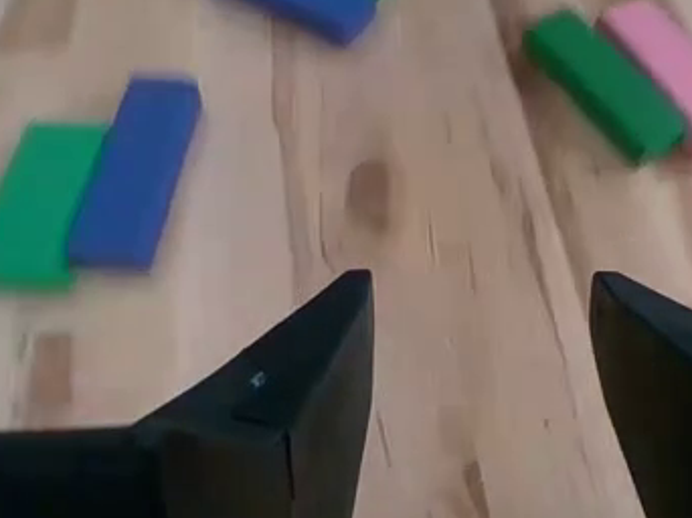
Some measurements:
Prompt: Along the gripper's forward direction, how far do the fingertips have left to the green block at [620, 100]? Tell me briefly.
Response: About 15 centimetres along the axis.

Prompt: Relative to my gripper, is the green block at [620, 100] on the left or the right? Tell me briefly.
Response: From what I can see, right.

Prompt: In the camera's picture, would you move the gripper up or down to point at the pink block at [664, 53]? Tell me briefly.
Response: Up, in its own frame.

Prompt: If you want to line up with the pink block at [664, 53], is it a left or a right move? Tell me briefly.
Response: Right, judging by the image.

Prompt: sideways move needed to align with the blue block at [116, 231]? Tell me briefly.
Response: 11 centimetres left, roughly.

Prompt: If the hand keeps moving straight where it points, how far until the fingertips are level with the pink block at [664, 53]? Tell me briefly.
Response: 17 centimetres more.

Prompt: would 5.6 centimetres of forward travel leave the gripper short of the blue block at [116, 231]
(Y/N)
Response: Y

